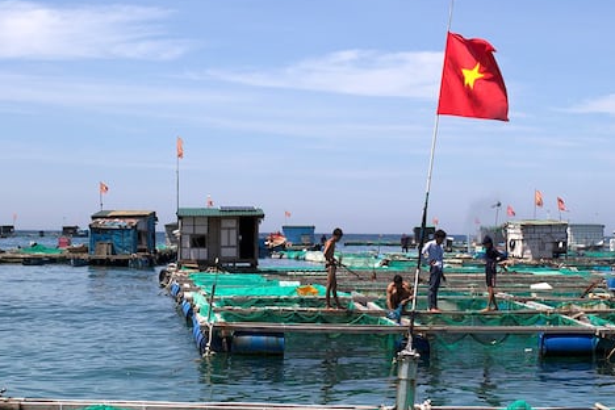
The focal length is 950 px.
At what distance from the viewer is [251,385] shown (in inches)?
762

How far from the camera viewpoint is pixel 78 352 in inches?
1006

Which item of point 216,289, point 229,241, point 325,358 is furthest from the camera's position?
point 229,241

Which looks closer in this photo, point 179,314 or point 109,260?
point 179,314

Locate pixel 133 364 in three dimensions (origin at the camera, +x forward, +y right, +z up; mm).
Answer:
(23218, -4220, -3864)

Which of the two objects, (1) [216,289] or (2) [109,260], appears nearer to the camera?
(1) [216,289]

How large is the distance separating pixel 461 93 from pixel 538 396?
27.3 feet

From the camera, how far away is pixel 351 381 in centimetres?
1953

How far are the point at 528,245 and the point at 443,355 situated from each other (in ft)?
157

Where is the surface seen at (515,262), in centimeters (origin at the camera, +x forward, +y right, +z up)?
(6074, 1332, -365)

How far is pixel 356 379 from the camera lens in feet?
64.9

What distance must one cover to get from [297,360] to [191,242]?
93.6 ft

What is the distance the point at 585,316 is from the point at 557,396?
21.9 feet

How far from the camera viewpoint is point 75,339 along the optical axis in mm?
28360

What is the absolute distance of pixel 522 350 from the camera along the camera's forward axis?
72.3 ft

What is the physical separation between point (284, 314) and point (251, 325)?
160 centimetres

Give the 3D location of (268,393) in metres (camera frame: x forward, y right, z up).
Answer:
(18.53, -0.75, -3.64)

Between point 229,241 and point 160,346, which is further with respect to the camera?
point 229,241

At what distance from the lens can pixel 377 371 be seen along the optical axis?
2059 cm

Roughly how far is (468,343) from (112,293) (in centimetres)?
2697

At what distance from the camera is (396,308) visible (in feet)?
77.8

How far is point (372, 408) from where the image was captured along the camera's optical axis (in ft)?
37.2

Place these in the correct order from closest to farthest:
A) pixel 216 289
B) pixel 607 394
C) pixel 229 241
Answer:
1. pixel 607 394
2. pixel 216 289
3. pixel 229 241
